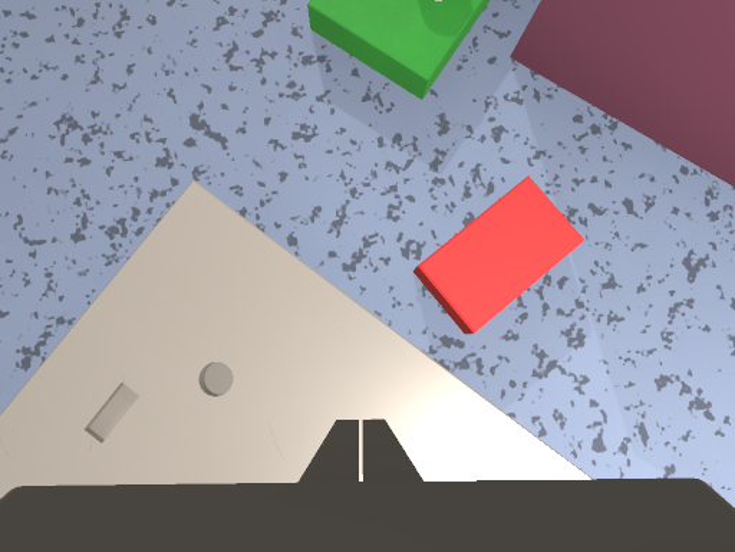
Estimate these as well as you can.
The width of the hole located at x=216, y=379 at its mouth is 0.011 m.
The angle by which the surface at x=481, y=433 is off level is 0°.
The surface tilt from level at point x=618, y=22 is 90°.
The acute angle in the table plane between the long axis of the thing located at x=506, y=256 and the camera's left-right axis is 39°.
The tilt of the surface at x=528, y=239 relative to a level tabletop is 0°.
